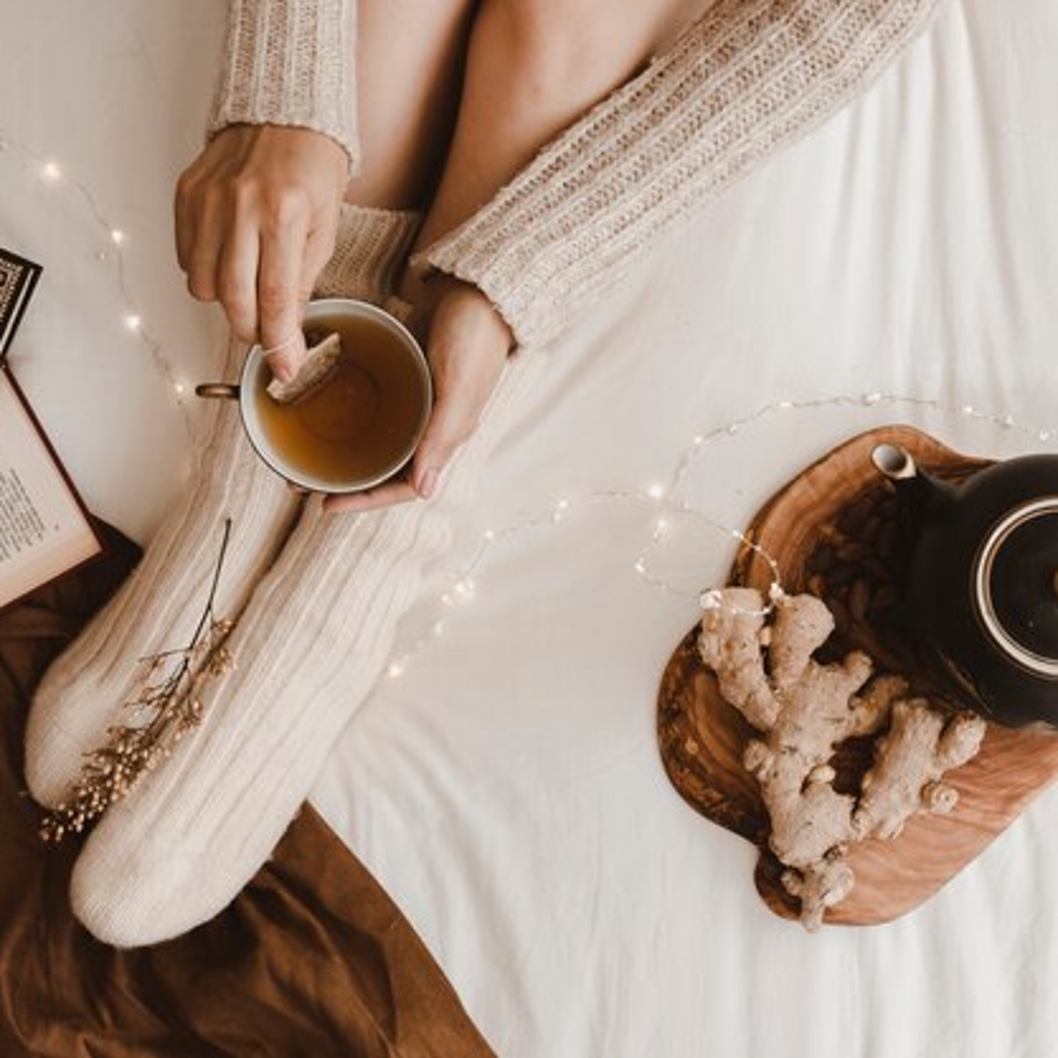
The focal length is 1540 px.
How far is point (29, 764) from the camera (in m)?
0.854
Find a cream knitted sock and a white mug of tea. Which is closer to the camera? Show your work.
Cream knitted sock: at (194, 546), depth ≈ 84.8 cm
White mug of tea: at (341, 402), depth ≈ 73.1 cm
Compare the depths: 73.1 < 84.8
Closer: white mug of tea
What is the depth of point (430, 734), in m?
0.869
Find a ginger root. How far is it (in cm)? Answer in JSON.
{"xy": [818, 731], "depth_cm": 79.8}
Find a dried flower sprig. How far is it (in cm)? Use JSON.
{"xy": [148, 719], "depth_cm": 85.6}
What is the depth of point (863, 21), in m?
0.771
